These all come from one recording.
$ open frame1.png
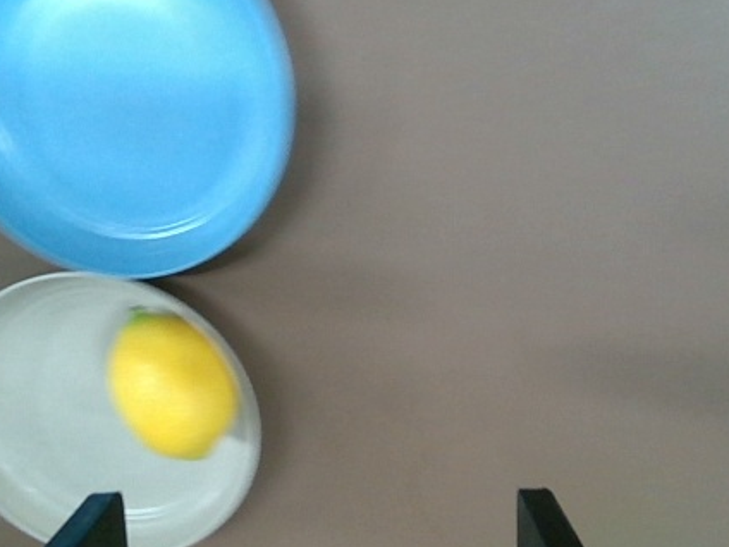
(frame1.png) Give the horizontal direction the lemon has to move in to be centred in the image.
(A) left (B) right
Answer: B
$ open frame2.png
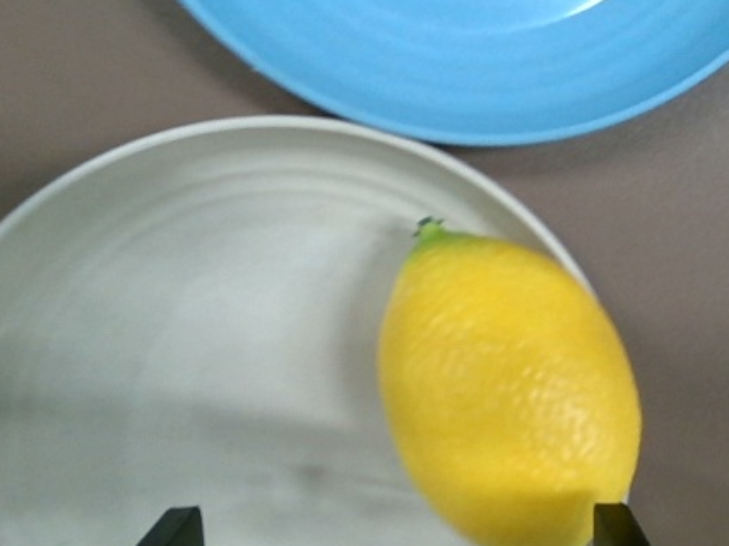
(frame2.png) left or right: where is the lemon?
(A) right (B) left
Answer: A
